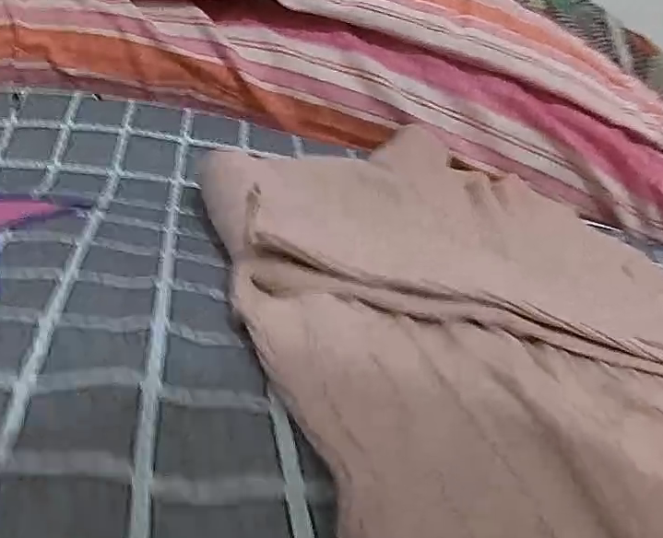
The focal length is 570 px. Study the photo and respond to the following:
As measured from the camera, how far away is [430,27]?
445 millimetres

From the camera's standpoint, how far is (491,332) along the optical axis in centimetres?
26.4

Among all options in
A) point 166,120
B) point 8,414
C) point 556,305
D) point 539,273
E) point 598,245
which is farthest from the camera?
point 598,245

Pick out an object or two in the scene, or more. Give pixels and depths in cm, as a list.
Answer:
- pink garment (544,438): 18.9 cm

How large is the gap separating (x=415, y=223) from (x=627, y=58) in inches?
17.41

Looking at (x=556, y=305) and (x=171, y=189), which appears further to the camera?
(x=171, y=189)

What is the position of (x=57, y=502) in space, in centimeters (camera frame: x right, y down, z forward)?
(-6.7, 5.4, 11.8)

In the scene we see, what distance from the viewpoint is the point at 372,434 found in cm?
16.6

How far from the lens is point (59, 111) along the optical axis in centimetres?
37.3

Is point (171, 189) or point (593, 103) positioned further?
point (593, 103)

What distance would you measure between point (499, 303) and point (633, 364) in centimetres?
9.7

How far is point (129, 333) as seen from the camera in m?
0.195

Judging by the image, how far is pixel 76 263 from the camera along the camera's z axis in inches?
9.46

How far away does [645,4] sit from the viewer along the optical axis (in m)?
0.631

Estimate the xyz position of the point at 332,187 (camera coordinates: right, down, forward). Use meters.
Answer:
(0.001, -0.054, 0.373)

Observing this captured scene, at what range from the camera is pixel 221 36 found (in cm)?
43.0

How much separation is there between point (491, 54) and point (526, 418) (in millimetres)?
355

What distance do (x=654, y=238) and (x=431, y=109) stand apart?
0.253 meters
